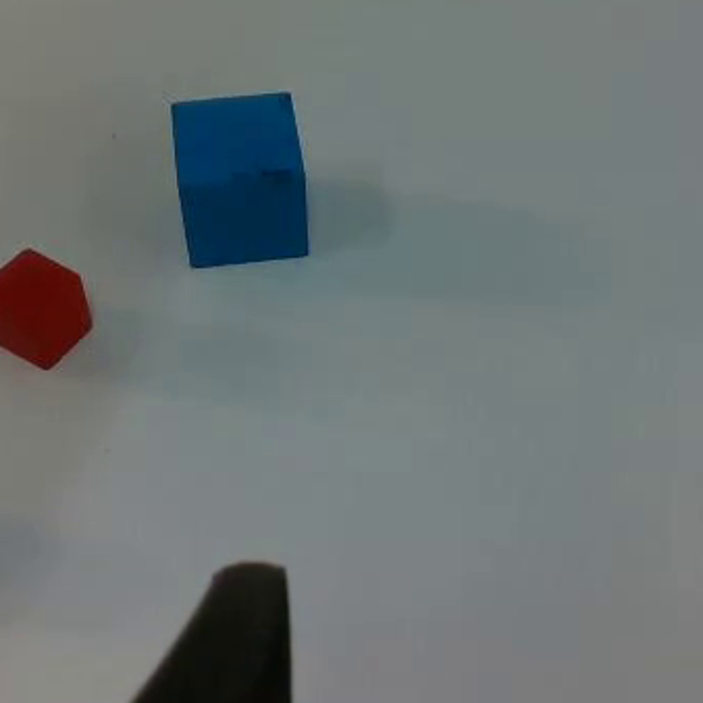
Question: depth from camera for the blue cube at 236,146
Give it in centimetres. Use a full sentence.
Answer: Relative to the camera, the blue cube at 236,146 sits at a depth of 49.3 centimetres.

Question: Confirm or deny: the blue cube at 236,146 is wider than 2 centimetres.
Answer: yes

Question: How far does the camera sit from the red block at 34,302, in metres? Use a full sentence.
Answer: The estimated depth of the red block at 34,302 from the camera is 0.471 metres.

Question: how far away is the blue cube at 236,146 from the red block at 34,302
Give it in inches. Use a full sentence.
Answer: The 3D distance between the red block at 34,302 and the blue cube at 236,146 comes to 3.8 inches.

